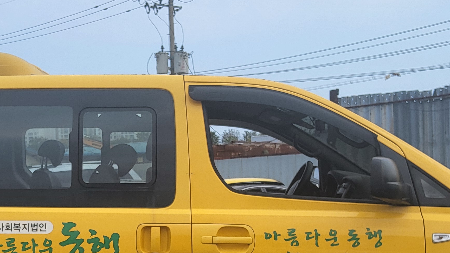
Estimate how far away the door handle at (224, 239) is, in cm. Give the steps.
Opposite edges: (201, 239), (253, 240)
True size ≈ 24.2 cm
Apparent size = √((253 - 201)² + (240 - 239)²) = 52 px
Focal length ≈ 800 px
Distance from the camera = focal length · true size / apparent size = 800 · 24.2 / 52 = 372.3 cm
